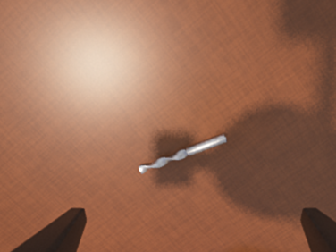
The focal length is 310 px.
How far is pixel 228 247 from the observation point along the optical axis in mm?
247

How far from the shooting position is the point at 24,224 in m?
0.253

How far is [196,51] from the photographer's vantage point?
21.0cm

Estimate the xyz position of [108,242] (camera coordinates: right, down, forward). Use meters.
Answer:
(-0.049, 0.097, 0.253)

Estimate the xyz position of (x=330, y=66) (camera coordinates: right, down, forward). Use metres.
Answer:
(0.111, -0.040, 0.206)

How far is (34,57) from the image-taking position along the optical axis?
0.218 meters

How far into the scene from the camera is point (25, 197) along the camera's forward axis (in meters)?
0.246

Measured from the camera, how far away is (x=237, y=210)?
23.8 cm

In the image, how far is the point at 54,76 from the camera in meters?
0.221

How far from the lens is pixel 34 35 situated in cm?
21.5

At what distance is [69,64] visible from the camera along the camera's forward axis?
0.715 ft
